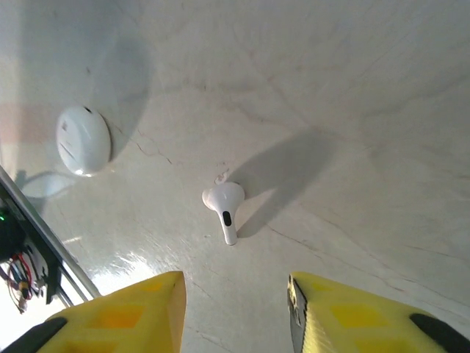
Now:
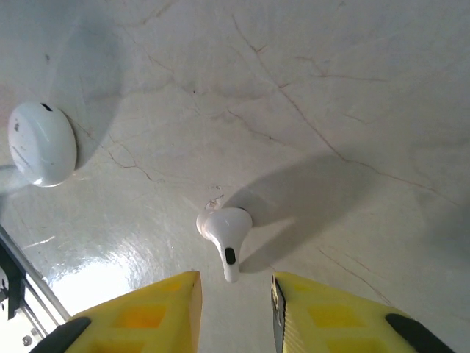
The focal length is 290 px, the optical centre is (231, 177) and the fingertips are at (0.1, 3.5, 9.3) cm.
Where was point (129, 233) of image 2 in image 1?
[153, 212]
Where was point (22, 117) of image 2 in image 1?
[69, 118]
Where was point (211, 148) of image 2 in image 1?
[218, 132]
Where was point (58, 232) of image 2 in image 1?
[92, 219]
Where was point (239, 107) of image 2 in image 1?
[239, 98]
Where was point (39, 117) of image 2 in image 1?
[82, 117]
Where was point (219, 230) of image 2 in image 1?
[219, 203]
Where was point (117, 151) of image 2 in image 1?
[144, 142]
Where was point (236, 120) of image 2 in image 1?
[237, 108]
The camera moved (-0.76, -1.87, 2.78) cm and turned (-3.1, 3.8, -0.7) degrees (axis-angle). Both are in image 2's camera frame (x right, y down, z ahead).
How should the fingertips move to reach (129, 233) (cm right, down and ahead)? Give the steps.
Same point in image 1: (153, 212)
Lens distortion: small
Corrected for the turn = (153, 212) rotated by (3.1, -3.8, 0.7) degrees = (132, 196)
Disparity in y = 196 - 233 = -37 px
Pixels from centre = 196 - 177 = 19 px
Depth = (focal length × move down - pixels from centre × move ahead) / disparity = (290 × (-1.87) - 19 × 2.78) / (-37) = (-542.3 - 52.82) / (-37) = -595.12 / (-37) = 16.1 cm
Right of the camera = (x - centre x) × depth / focal length = (129 - 231) × 16.1 / 290 = -5.7 cm
Down from the camera = (y - centre y) × depth / focal length = (233 - 177) × 16.1 / 290 = 3.1 cm
Offset = (right, down, depth) - fingertips = (-5.7, 3.1, 16.1) - (0.1, 3.5, 9.3) = (-5.8, -0.4, 6.8) cm
Between the fingers? no
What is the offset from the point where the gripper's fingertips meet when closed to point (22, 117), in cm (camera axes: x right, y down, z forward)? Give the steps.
Same point in image 1: (69, 118)
Lens distortion: small
Corrected for the turn = (69, 118) rotated by (3.1, -3.8, 0.7) degrees = (41, 96)
Disparity in y = 96 - 117 = -21 px
Pixels from centre = 96 - 177 = -81 px
Depth = (focal length × move down - pixels from centre × move ahead) / disparity = (290 × (-1.87) - (-81) × 2.78) / (-21) = (-542.3 - (-225.18)) / (-21) = -317.12 / (-21) = 15.1 cm
Right of the camera ≈ -11.1 cm
Down from the camera ≈ -3.2 cm
Offset = (right, down, depth) - fingertips = (-11.1, -3.2, 15.1) - (0.1, 3.5, 9.3) = (-11.2, -6.7, 5.8) cm
Between the fingers? no
